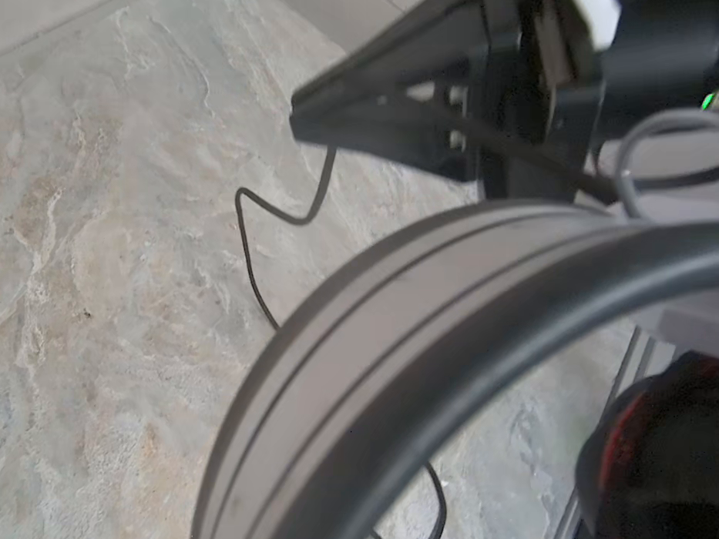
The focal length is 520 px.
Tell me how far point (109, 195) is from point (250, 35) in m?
0.322

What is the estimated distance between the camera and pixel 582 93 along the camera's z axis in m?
0.186

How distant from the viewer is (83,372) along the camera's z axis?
391 millimetres

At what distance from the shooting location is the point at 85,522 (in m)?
0.344

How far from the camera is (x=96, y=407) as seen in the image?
0.384 metres

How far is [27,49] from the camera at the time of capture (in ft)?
1.695

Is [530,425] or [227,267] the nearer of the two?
[227,267]

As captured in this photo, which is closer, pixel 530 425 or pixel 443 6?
pixel 443 6

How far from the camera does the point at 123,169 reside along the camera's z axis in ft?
1.649

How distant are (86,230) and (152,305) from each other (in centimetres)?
9.7

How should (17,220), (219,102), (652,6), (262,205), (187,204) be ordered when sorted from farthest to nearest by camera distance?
(219,102) → (262,205) → (187,204) → (17,220) → (652,6)

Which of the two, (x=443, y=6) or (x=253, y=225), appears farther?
(x=253, y=225)

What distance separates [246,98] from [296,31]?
0.159 meters

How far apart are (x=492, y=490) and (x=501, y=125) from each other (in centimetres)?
39.3

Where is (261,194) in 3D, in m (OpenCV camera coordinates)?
(-0.110, -0.077, 0.570)

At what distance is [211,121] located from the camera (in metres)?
0.588

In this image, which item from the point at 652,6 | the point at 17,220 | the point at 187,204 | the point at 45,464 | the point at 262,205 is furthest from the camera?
the point at 262,205

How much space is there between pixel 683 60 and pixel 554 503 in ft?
1.458

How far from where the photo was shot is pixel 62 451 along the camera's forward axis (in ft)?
1.167

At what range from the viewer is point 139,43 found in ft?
1.961

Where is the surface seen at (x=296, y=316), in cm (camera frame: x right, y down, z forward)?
(-1.1, 0.8, 9.0)

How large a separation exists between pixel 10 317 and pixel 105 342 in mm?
85

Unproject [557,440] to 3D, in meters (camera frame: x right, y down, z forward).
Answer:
(0.183, 0.160, 0.593)
